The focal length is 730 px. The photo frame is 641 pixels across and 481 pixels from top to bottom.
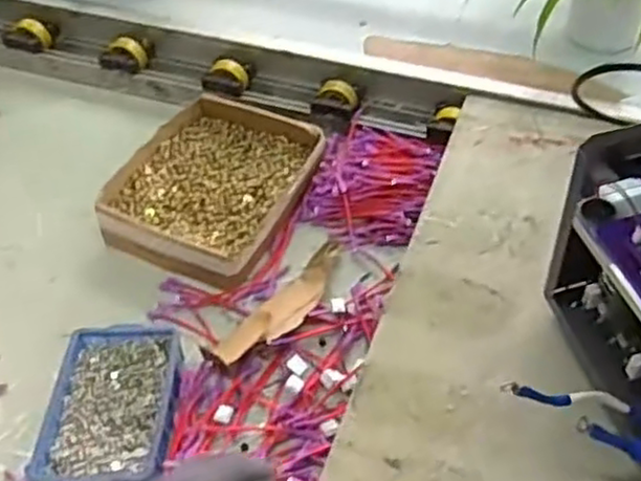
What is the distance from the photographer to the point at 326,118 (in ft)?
2.872

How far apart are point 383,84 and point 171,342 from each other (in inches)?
15.87

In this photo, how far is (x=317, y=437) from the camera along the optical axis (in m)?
0.665

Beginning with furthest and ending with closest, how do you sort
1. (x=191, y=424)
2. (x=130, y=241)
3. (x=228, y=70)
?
1. (x=228, y=70)
2. (x=130, y=241)
3. (x=191, y=424)

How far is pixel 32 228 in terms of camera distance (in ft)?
2.841

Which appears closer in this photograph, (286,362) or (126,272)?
(286,362)

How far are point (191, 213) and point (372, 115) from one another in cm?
24.6

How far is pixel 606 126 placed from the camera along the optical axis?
75.2cm

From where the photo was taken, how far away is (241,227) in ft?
2.606

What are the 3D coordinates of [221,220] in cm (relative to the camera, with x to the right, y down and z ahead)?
(-10.4, -2.3, 80.3)

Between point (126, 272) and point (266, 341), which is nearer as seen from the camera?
point (266, 341)

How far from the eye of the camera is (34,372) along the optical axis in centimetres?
74.5

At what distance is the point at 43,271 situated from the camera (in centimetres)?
82.6

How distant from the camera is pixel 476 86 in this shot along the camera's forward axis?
837 mm

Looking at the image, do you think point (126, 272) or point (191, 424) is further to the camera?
point (126, 272)

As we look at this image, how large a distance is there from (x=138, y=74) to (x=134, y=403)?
1.562 ft

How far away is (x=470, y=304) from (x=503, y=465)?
0.147 m

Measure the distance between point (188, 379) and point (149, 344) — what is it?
0.050 metres

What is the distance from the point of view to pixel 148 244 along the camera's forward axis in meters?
0.789

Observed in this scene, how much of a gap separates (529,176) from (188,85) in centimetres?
46.7

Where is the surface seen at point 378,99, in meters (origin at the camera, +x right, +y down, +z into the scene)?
(0.073, -0.175, 0.891)

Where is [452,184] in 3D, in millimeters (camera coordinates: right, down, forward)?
(138, -58, 744)

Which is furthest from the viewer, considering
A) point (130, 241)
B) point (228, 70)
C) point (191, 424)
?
point (228, 70)
